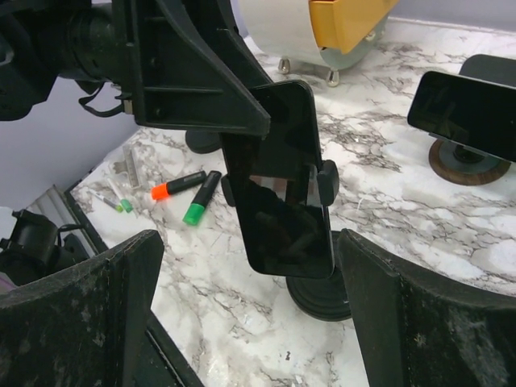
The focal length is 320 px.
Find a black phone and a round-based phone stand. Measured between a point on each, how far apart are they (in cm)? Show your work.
Black phone: pixel (284, 219), depth ≈ 23.2 cm
Round-based phone stand: pixel (321, 298), depth ≈ 37.2 cm
Gap across the image ≈ 11.7 cm
Depth gap = 37.2 − 23.2 = 14.0 cm
Total distance = √(gap across the image² + depth gap²) = √(11.7² + 14.0²) = 18.2 cm
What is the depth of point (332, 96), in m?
0.578
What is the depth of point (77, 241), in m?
0.574
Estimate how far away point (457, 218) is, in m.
0.380
